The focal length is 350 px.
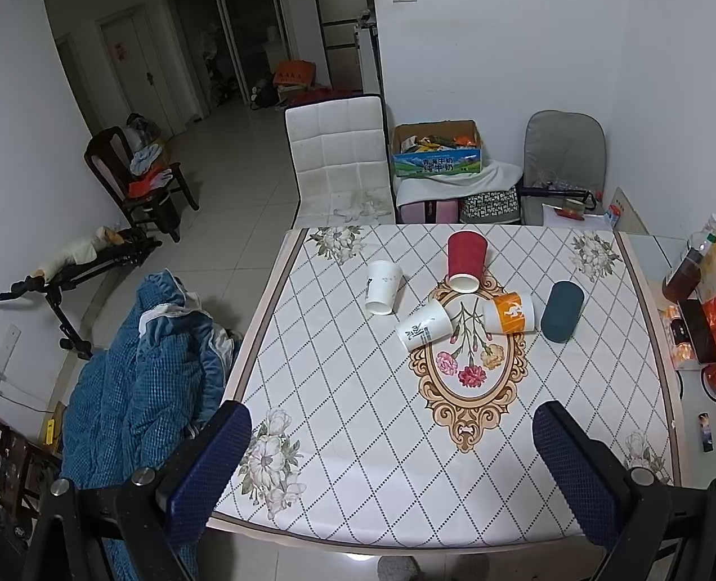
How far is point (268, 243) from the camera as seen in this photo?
200.8 centimetres

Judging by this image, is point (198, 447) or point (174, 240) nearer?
point (198, 447)

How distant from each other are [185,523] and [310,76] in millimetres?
4246

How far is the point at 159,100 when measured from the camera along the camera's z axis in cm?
356.4

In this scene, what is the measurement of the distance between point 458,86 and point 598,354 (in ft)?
3.688

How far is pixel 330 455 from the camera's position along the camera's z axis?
0.508m

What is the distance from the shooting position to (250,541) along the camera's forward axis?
0.973 m

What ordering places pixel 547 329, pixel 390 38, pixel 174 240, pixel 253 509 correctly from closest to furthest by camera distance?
1. pixel 253 509
2. pixel 547 329
3. pixel 390 38
4. pixel 174 240

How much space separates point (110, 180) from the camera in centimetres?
192.8

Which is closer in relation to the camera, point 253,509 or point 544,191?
point 253,509

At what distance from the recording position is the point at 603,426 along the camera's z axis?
1.445 ft

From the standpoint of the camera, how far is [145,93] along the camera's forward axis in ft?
10.899

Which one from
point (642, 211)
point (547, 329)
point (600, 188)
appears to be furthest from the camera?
point (600, 188)

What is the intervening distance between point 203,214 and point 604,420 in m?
2.632

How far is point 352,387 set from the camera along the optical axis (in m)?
0.581

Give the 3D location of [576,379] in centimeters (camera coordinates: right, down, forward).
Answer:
(38.1, 15.6, 50.6)

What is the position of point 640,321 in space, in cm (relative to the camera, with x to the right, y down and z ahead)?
(58.7, 6.0, 54.5)

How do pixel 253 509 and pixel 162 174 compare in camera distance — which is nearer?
pixel 253 509

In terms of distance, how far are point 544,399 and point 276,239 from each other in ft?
5.868

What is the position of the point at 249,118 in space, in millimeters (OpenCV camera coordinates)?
(-1318, -2035, 3614)

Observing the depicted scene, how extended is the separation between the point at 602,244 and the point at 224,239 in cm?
206.0

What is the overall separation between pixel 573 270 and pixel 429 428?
0.476 metres

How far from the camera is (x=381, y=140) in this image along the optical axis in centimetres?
127.9
